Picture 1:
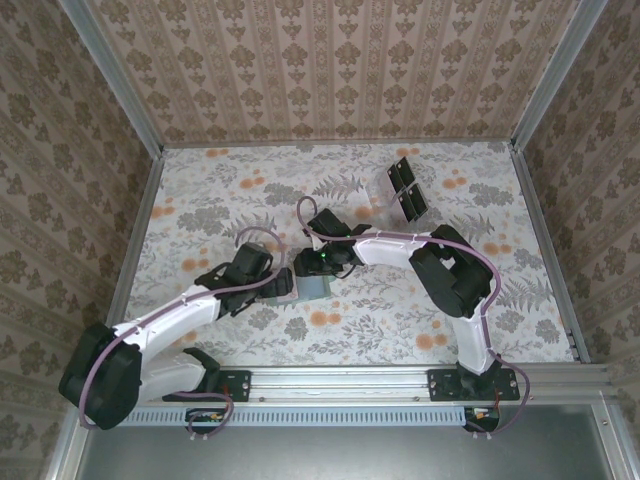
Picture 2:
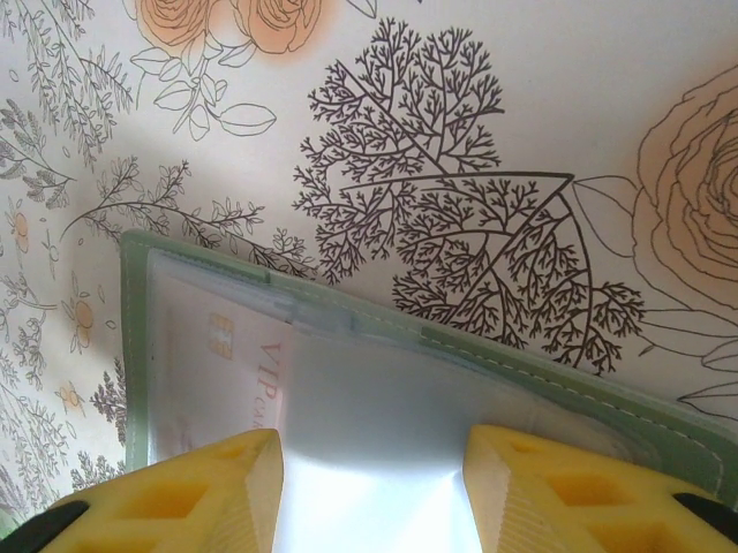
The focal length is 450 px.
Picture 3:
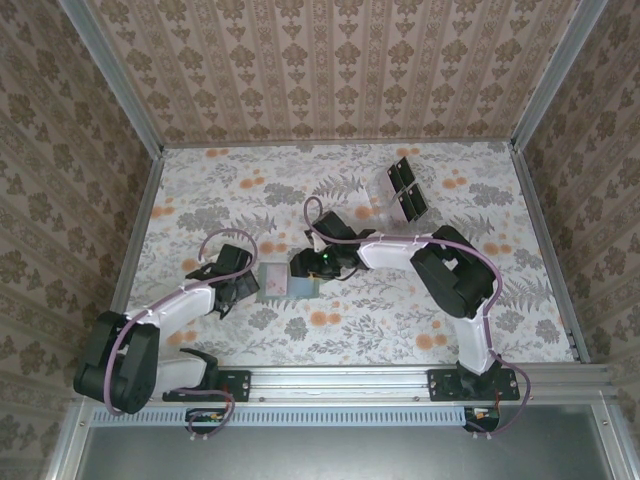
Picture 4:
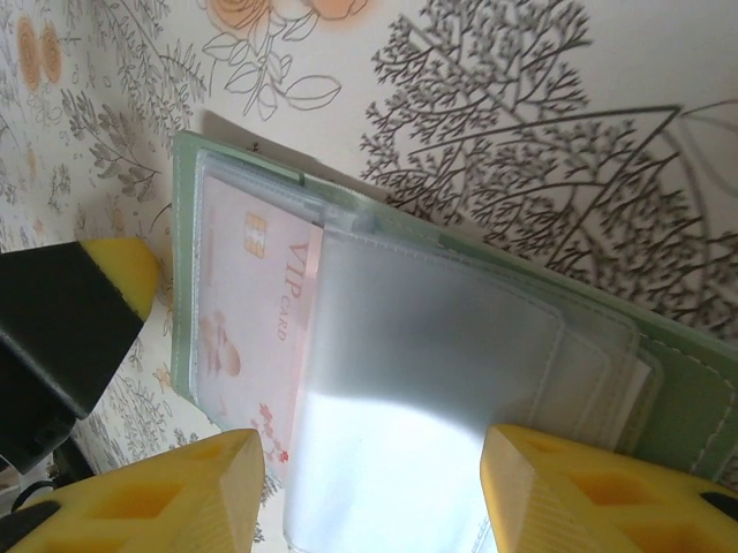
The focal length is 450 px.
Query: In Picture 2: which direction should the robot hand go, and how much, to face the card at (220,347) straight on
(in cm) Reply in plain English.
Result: Slide 4.2 cm left and 0.3 cm up.
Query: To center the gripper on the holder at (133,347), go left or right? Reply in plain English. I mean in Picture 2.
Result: Left for the holder at (133,347).
